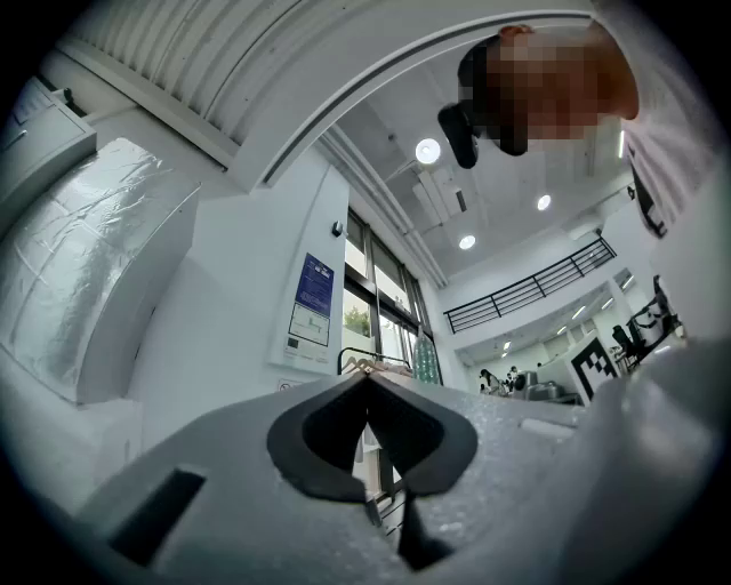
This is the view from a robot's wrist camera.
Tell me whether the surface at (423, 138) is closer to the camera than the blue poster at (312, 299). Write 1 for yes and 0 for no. 0
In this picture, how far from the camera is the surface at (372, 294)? 256.1 centimetres
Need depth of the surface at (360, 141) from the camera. 316.8 centimetres
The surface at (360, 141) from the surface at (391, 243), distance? 260.3 centimetres
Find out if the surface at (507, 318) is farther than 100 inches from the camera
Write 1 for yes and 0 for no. 1
